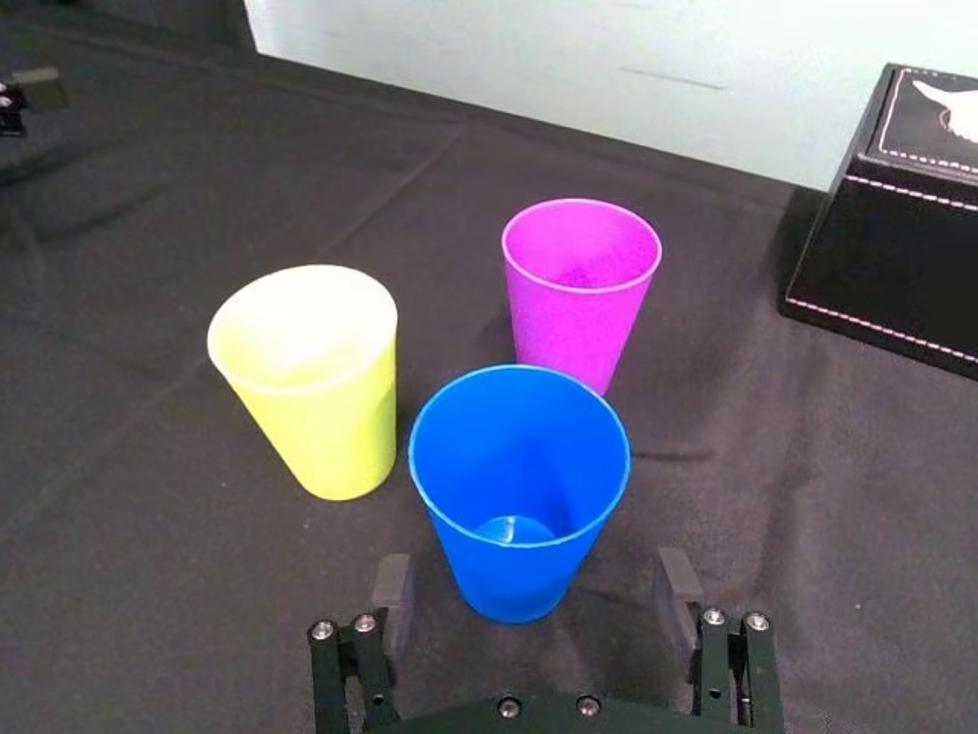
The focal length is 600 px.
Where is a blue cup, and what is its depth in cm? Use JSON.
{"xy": [517, 451], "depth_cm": 22.1}
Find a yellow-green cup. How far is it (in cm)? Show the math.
Position in the image: (303, 340)
Edges: (300, 482), (303, 266)
Size in the image = √((303 - 300)² + (482 - 266)²) = 216 px
Physical size ≈ 8.5 cm
Distance = focal length × physical size / size in the image = 600 × 8.5 / 216 = 23.6 cm
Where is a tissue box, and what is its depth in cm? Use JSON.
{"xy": [884, 276], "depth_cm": 29.2}
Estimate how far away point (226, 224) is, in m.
0.393
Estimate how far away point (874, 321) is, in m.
0.311
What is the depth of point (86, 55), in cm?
58.1
